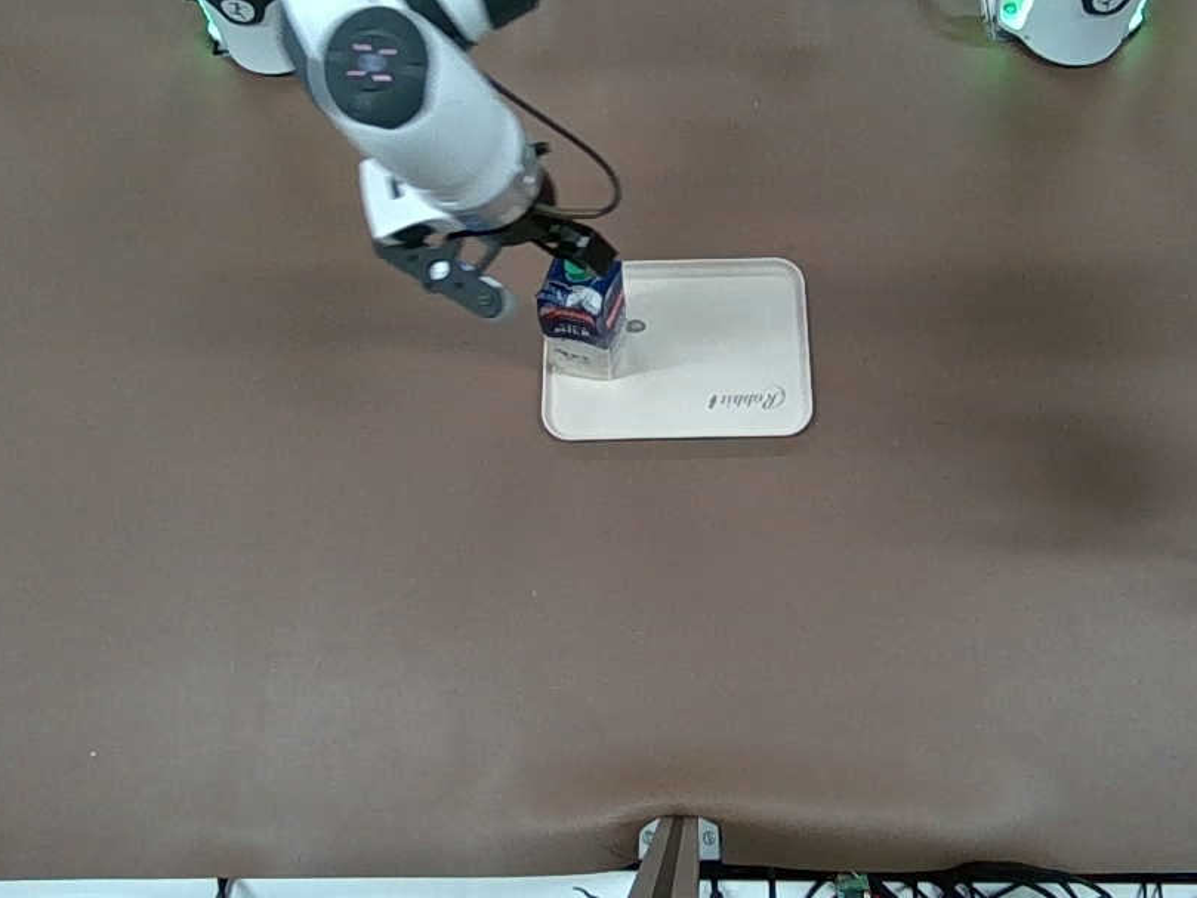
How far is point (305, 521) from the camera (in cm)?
107.8
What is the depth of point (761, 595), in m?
1.038
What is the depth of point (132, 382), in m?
1.140
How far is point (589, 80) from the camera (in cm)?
126.5
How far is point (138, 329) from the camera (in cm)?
116.5
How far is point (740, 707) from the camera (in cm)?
99.9
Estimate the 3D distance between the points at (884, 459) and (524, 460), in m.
0.402
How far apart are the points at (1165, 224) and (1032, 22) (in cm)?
30.7
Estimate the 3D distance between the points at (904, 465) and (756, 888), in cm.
45.6
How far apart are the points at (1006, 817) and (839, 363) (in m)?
0.495
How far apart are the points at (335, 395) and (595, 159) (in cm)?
42.8
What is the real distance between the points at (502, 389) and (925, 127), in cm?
62.5
